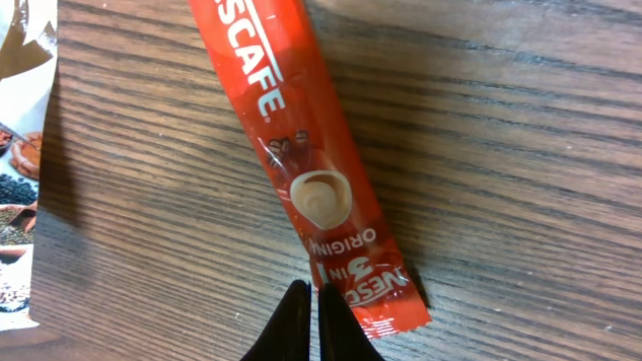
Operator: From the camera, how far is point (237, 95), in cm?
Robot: 9.1
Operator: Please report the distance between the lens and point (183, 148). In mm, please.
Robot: 111
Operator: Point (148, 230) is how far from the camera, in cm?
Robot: 12.5
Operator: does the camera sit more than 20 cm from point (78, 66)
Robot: no
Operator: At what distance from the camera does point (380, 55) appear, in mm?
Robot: 88
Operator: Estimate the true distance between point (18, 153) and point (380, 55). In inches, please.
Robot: 4.8
